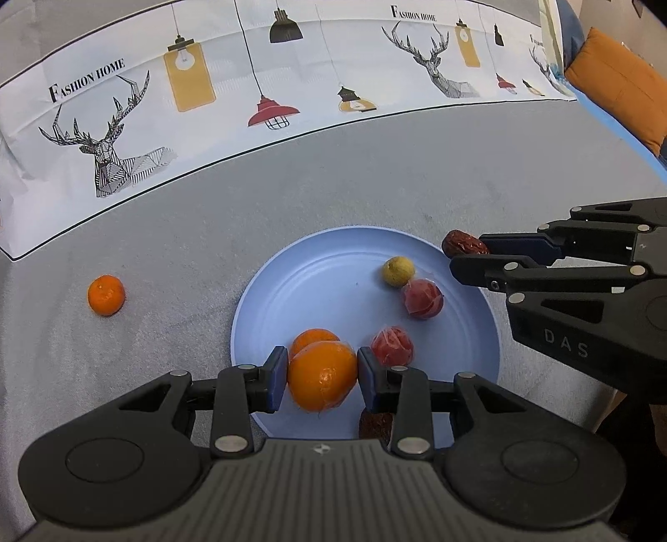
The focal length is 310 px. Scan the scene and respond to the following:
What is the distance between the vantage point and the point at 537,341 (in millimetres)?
98

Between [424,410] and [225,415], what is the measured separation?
0.052 metres

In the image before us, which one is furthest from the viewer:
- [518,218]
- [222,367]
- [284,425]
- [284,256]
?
[518,218]

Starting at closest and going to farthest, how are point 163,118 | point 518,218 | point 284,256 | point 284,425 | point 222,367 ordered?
point 284,425
point 222,367
point 284,256
point 518,218
point 163,118

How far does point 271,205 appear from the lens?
316mm

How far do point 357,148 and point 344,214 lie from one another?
12.7cm

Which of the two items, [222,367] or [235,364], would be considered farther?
[222,367]

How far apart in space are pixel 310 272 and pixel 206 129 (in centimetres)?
29.1

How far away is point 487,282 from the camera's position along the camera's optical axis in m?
0.143

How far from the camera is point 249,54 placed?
0.380 metres

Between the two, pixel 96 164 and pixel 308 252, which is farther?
pixel 96 164

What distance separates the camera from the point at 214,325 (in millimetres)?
238

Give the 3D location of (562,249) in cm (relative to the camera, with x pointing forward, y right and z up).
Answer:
(13.2, 12.9, 1.6)

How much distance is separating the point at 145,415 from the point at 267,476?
3.8 cm

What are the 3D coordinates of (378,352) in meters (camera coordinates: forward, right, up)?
(0.204, 0.036, -0.049)

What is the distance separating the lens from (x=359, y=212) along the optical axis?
31.1cm

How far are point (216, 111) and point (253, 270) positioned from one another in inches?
11.20

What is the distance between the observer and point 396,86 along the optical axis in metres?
0.481

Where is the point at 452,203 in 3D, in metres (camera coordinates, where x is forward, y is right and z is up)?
(0.325, 0.144, 0.086)

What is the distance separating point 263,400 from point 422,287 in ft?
0.552

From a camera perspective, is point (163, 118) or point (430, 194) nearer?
point (430, 194)

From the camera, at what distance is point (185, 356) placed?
22.2cm

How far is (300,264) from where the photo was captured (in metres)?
0.258
